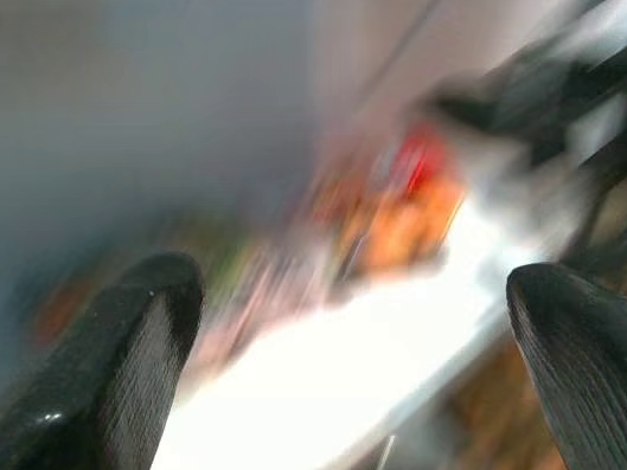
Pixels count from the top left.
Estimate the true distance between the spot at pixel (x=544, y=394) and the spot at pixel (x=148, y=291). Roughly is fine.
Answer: ~7 centimetres
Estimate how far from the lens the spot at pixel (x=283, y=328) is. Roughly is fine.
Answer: ~26 centimetres
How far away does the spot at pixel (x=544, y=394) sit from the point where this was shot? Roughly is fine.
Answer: ~9 centimetres
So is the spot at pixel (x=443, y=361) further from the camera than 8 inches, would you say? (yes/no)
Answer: yes
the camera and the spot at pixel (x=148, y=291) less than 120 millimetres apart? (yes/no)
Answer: yes
